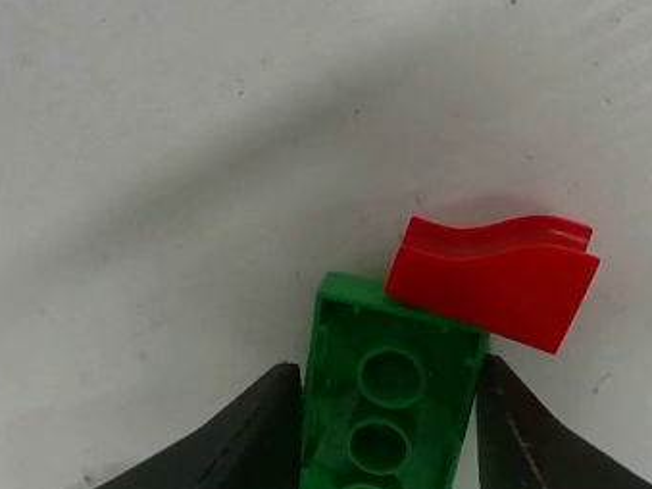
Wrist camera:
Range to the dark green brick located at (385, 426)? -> 0.148 m.
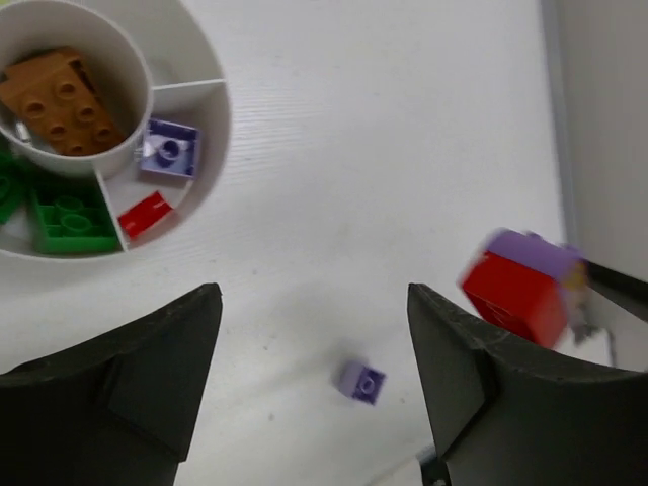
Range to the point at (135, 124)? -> 0.204 m.
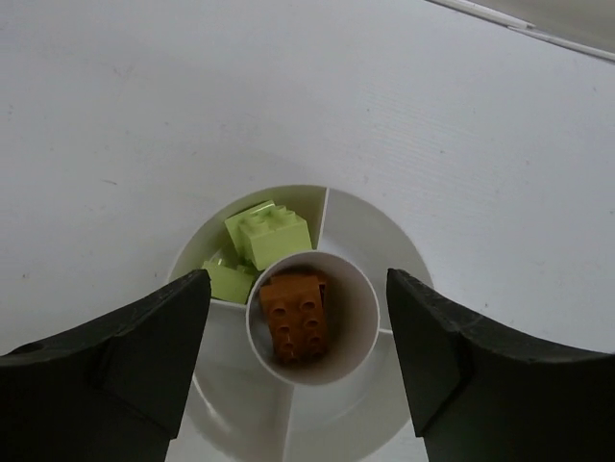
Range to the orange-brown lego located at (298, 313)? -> 0.205 m.
